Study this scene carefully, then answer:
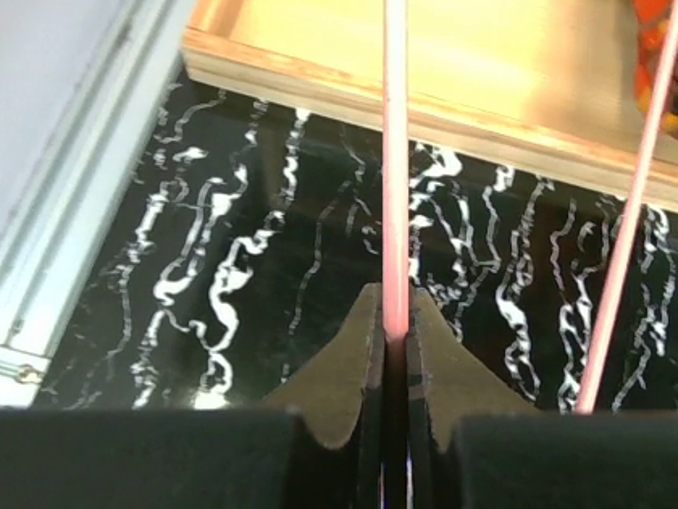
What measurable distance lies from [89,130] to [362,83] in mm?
227

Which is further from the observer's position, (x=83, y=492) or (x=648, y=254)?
(x=648, y=254)

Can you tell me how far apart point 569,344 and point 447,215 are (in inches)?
5.58

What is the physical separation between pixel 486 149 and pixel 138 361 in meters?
0.316

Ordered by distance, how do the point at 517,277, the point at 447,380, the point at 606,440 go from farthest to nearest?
the point at 517,277 > the point at 447,380 > the point at 606,440

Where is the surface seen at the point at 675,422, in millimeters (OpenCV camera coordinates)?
(18, 9, 33)

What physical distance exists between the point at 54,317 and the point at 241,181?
166mm

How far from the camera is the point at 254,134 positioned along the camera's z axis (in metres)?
0.523

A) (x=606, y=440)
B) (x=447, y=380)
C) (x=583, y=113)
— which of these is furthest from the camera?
(x=583, y=113)

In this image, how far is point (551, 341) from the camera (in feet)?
1.600

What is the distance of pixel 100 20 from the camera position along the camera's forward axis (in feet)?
1.876

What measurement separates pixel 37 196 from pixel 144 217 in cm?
8.9

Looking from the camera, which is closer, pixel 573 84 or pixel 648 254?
pixel 648 254

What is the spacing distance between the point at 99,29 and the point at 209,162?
176 mm

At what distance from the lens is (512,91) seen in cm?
54.2

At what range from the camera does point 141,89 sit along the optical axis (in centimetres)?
54.0

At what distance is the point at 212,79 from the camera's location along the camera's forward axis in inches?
20.69

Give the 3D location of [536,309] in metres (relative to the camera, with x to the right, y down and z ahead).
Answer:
(0.159, 0.044, 0.494)

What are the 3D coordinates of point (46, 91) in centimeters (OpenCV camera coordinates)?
(-23.3, -13.1, 52.4)

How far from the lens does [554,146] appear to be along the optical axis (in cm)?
48.3

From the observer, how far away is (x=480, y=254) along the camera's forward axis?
19.88 inches

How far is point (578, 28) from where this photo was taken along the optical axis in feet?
1.860

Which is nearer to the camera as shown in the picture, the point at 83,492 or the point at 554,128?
the point at 83,492
